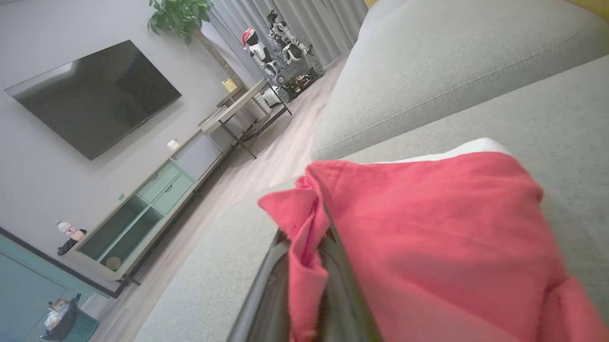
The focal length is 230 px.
| the television width | 74.9 cm |
| the television or the red garment in front | the red garment |
